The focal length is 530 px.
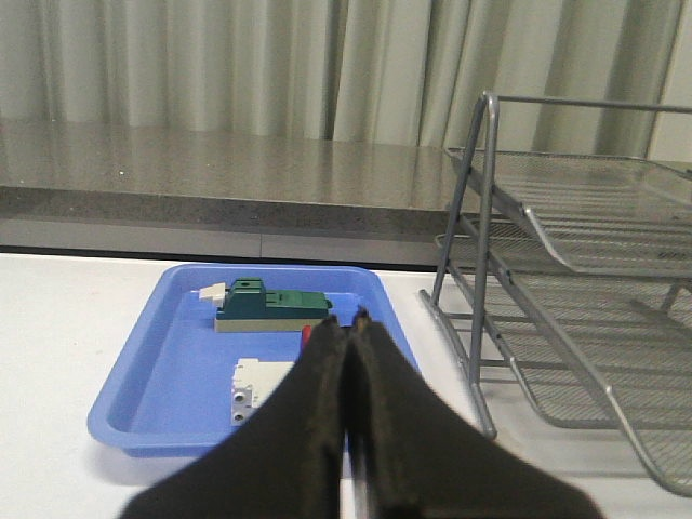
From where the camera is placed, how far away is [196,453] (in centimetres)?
37.4

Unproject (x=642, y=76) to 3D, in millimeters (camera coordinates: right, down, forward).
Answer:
(719, -387, 1299)

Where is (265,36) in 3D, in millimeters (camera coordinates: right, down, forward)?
(-186, -454, 1216)

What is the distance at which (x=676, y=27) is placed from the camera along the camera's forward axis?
1241 mm

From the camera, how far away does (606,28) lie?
124.4 cm

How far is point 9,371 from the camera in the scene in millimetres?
486

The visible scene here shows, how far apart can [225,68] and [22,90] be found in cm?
46.3

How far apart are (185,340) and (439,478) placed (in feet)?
1.71

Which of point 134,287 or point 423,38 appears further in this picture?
point 423,38

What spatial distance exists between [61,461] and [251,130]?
3.306 ft

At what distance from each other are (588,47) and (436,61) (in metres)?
0.37

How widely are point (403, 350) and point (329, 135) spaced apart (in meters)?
0.90

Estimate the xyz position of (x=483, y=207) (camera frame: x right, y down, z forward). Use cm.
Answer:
(12.2, -2.5, 47.4)

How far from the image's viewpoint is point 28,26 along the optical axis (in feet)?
3.93

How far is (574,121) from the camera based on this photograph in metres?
1.34

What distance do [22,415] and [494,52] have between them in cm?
120.3

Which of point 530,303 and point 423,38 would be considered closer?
point 530,303

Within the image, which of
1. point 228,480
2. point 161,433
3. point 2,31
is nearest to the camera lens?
point 228,480

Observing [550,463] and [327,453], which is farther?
[550,463]

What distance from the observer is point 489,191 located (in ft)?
1.55

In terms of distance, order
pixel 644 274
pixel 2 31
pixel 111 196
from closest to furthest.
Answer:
pixel 644 274
pixel 111 196
pixel 2 31

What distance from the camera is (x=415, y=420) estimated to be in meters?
0.08

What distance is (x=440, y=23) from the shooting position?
123.9 cm
